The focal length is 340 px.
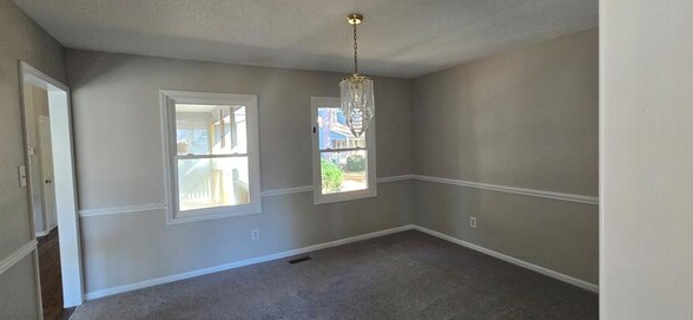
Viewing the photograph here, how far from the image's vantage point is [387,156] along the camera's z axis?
480 centimetres

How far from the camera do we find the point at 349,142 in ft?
14.9

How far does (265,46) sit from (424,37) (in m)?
1.41

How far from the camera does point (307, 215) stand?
4.23 metres

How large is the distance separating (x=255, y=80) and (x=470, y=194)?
2.83m

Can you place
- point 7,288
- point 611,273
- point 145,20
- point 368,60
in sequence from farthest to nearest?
point 368,60, point 145,20, point 7,288, point 611,273

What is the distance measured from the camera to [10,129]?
201 centimetres

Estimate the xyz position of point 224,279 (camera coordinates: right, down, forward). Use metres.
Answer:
(-1.22, 1.20, 3.50)

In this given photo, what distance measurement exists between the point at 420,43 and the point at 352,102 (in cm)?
97

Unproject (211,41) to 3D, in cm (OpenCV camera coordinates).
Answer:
(-115, -100, 294)

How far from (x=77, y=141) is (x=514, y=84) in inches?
163

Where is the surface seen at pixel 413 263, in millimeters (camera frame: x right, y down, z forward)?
(728, 1128, 3740)

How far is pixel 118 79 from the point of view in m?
3.18

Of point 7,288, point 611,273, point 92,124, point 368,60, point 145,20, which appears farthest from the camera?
point 368,60

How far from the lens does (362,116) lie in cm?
269

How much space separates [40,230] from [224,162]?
12.1 feet

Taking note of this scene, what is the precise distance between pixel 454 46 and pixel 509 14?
2.68 feet

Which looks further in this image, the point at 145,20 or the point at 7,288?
the point at 145,20

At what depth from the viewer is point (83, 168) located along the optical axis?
3095 millimetres

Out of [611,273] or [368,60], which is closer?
[611,273]

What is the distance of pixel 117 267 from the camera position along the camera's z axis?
10.7 feet

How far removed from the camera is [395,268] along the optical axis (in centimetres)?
363
